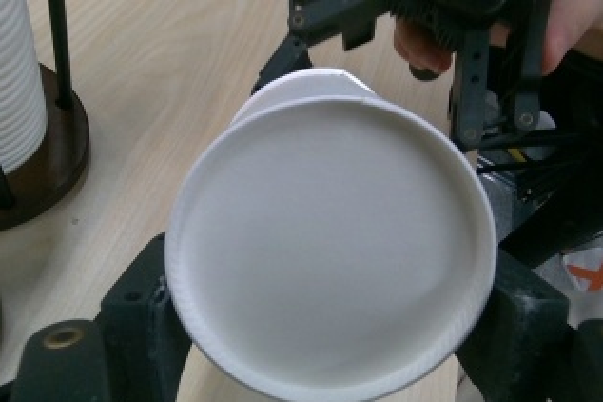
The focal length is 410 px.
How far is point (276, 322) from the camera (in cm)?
7.5
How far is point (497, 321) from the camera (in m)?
0.074
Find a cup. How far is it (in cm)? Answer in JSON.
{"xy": [330, 248], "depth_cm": 7.3}
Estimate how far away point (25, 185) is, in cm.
19.6
